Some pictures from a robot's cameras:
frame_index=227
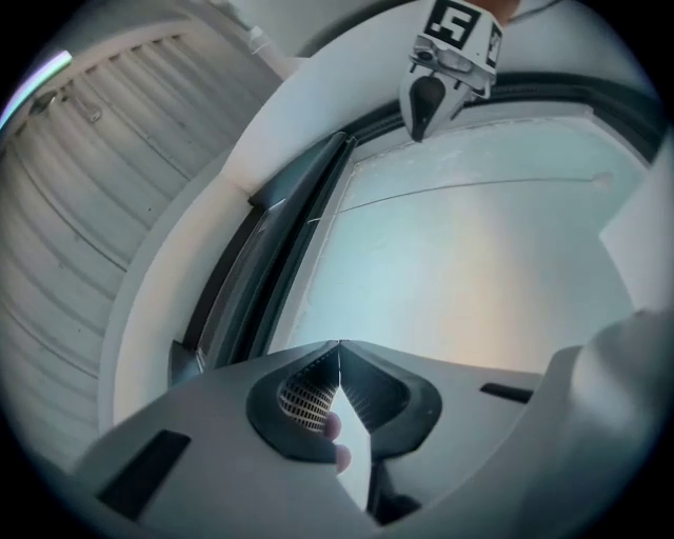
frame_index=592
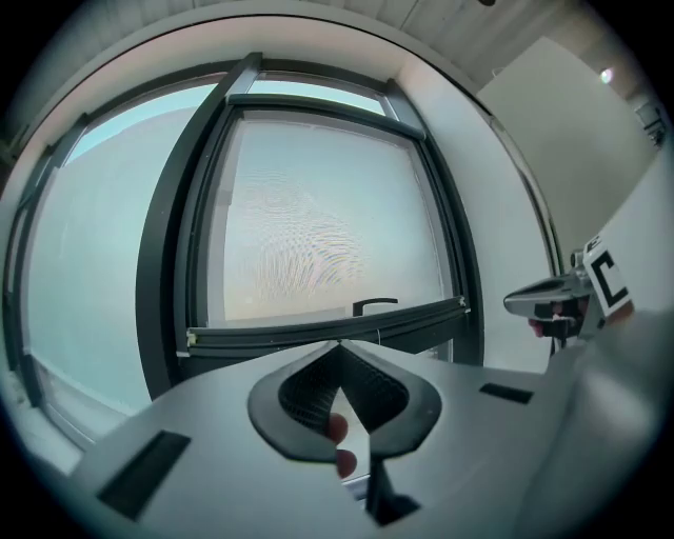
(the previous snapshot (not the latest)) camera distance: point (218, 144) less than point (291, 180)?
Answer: no
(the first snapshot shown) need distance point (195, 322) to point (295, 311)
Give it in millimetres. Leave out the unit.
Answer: 740
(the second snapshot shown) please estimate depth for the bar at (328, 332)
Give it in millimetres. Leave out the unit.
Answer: 338
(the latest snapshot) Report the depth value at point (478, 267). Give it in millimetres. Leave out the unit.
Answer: 476
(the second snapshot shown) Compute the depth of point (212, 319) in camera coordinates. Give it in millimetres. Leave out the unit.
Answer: 323
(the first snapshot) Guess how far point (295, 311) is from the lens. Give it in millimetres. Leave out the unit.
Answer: 258
